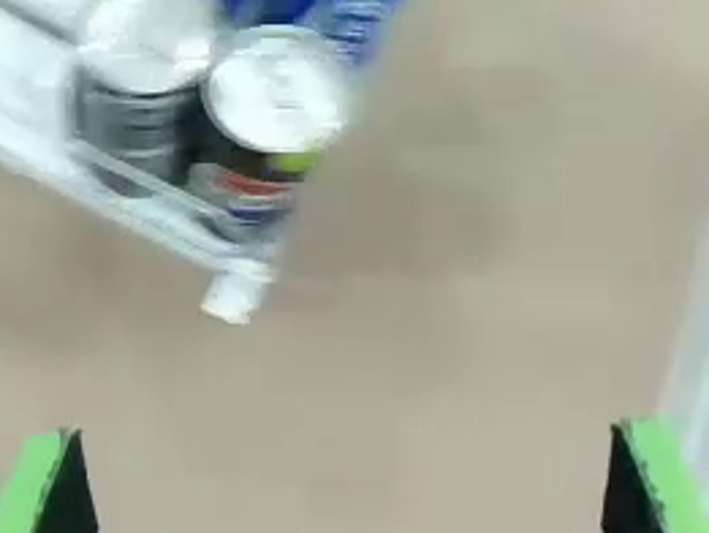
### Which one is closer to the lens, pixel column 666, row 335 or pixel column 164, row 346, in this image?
pixel column 164, row 346

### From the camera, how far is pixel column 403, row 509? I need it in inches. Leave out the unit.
17.6

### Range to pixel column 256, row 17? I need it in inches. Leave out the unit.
16.3

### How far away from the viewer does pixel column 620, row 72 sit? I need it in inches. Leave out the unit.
21.5

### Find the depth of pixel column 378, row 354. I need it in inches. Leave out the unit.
18.3

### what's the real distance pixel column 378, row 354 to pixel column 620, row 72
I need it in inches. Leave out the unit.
8.9

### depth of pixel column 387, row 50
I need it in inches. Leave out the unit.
20.1

